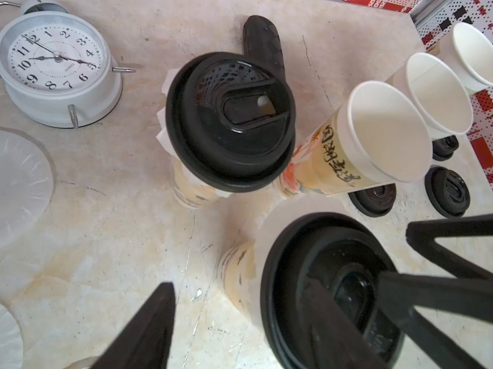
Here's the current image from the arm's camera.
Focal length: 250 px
How deep is the white alarm clock at (55, 64) relative to the fingertips, in the gripper's pointing direction?
A) 146 millimetres
B) 214 millimetres
Answer:
B
Please tell me if, in the camera image, the end effector must shift up or down to be aimed at the black cylinder at (261, 41).
A) down
B) up
Answer:
B
Sideways move to line up with the black cylinder at (261, 41), please.
A) right 38 millimetres
B) left 38 millimetres
Answer:
A
Do you need to move left to be aligned with the lid at (330, 258)?
A) Yes
B) No
Answer:
B
What is the projected distance from the fingertips to the black cylinder at (261, 41) along the approach direction?
A) 620 millimetres
B) 354 millimetres
C) 1086 millimetres
D) 202 millimetres
Answer:
B
How far away along the pointing direction is the lid at (330, 258) from the gripper fingertips?
A) 14 millimetres
B) 29 millimetres
Answer:
B
